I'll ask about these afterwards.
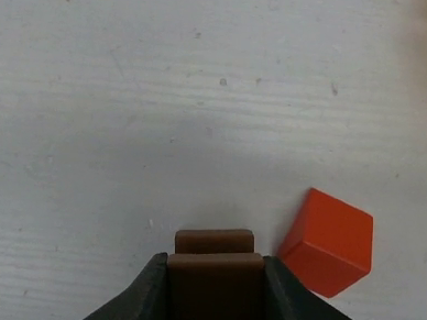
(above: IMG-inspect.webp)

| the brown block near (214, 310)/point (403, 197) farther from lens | Point (403, 197). |
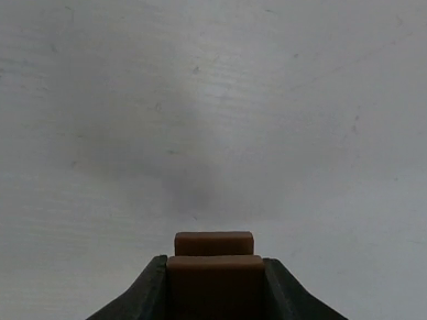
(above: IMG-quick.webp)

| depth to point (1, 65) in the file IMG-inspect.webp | 17 cm. |
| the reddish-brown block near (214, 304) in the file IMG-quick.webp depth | 12 cm. |
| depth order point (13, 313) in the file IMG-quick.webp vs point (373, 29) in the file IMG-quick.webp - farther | Point (13, 313) in the file IMG-quick.webp. |
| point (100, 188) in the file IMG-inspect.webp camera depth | 17 cm. |
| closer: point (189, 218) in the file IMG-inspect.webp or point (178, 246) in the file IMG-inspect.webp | Point (178, 246) in the file IMG-inspect.webp. |
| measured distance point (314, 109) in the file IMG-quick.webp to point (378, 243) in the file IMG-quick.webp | 10 cm. |
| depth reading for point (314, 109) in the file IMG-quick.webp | 18 cm. |
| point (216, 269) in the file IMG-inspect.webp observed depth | 13 cm. |
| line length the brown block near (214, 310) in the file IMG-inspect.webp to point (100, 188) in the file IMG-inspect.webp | 7 cm. |
